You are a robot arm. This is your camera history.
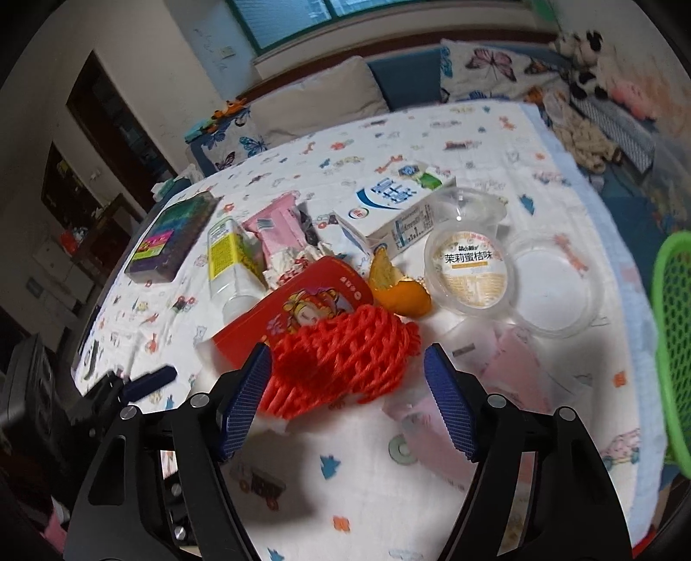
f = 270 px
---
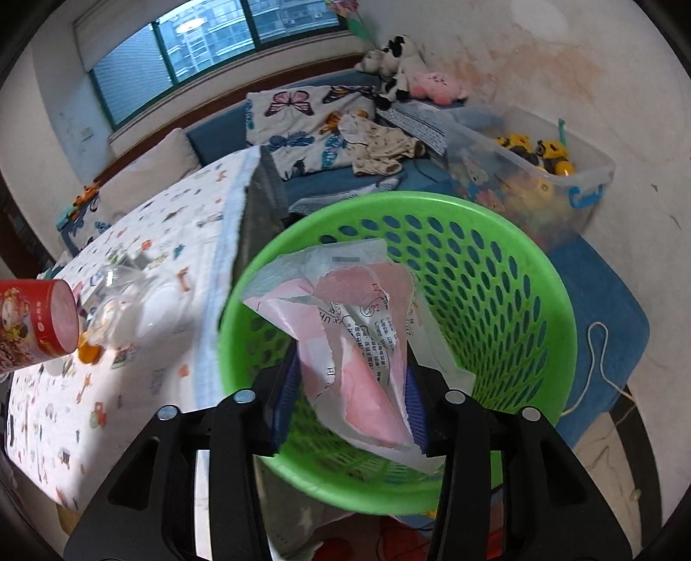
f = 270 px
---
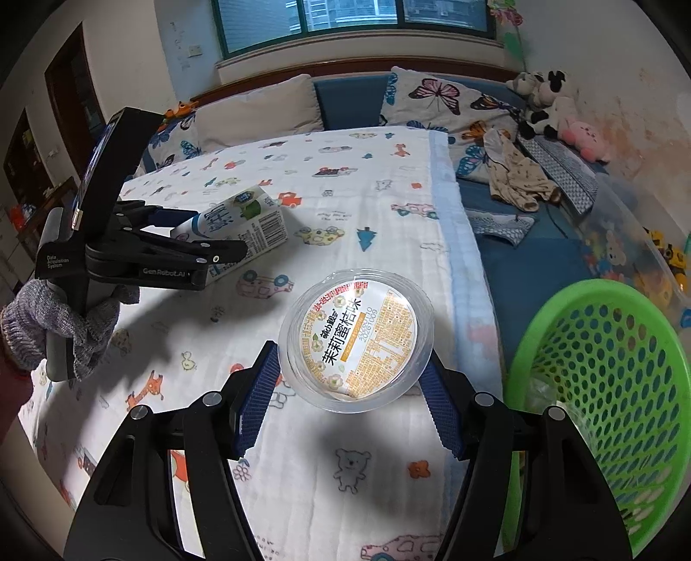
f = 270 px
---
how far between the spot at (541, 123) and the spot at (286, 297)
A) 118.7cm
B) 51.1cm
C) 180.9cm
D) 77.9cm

A)

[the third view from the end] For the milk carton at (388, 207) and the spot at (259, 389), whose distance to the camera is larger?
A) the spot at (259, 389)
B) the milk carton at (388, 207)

B)

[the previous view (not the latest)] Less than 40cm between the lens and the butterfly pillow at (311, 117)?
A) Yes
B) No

B)

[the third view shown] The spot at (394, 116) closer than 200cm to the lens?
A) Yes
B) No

A)

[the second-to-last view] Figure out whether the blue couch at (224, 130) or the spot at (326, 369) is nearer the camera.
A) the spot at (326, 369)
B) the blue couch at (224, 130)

A)

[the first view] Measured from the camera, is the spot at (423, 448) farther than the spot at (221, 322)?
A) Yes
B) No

B)

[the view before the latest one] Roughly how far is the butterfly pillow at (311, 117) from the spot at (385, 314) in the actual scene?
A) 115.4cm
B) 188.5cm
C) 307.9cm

A)

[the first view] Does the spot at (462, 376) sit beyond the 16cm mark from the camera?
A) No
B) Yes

A)

